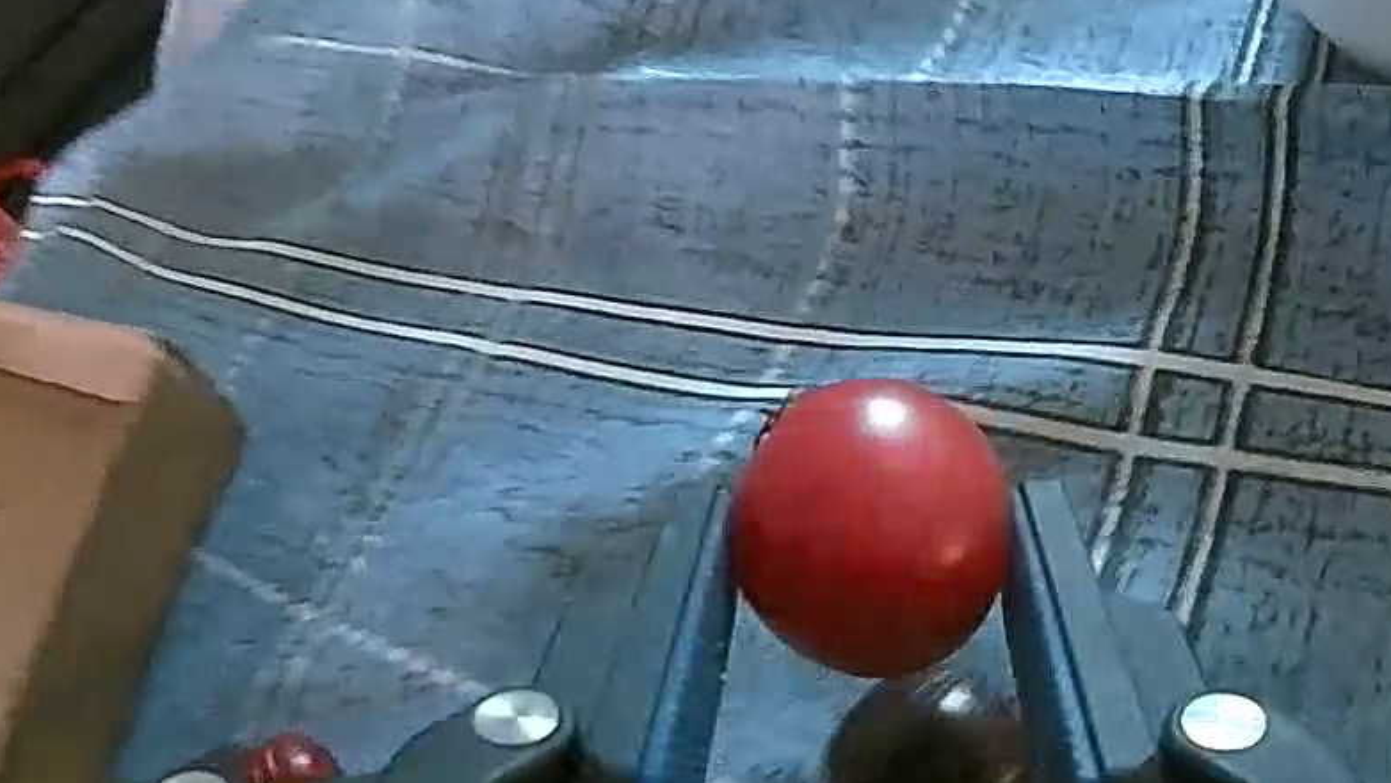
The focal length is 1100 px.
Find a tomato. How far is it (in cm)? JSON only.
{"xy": [868, 502], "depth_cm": 10.6}
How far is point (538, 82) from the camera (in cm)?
26.7
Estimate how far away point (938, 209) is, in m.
0.21
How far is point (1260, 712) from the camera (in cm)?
7.8
